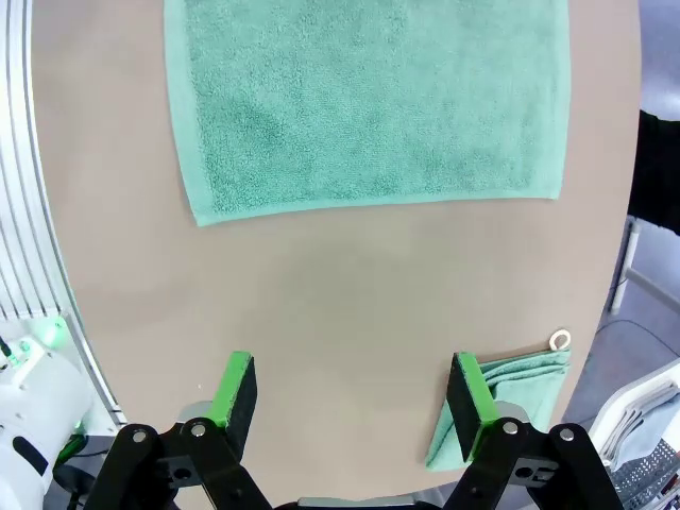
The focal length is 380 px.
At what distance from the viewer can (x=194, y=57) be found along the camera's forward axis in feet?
0.784

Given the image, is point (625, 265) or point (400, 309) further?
point (625, 265)

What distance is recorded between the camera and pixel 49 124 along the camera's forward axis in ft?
0.763

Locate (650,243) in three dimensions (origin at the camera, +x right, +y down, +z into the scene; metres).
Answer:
(1.628, -0.108, 1.559)

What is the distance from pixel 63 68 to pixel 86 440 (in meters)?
0.616

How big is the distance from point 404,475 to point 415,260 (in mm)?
330

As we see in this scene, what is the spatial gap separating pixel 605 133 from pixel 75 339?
0.714 metres

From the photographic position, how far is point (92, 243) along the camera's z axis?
281mm

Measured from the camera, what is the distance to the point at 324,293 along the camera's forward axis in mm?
337

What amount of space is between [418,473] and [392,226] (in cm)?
37.1

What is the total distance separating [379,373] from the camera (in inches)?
15.25

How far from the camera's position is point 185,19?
0.225 m

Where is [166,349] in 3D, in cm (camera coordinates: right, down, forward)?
(-16.6, 8.0, 33.4)

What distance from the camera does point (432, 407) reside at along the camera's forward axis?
0.426m

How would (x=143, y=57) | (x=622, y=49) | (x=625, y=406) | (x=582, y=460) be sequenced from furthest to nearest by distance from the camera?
(x=625, y=406)
(x=622, y=49)
(x=143, y=57)
(x=582, y=460)

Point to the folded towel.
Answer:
(510,394)

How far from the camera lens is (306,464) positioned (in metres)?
0.433

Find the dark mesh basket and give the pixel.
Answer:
[647, 470]

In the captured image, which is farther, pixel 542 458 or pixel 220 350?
pixel 220 350
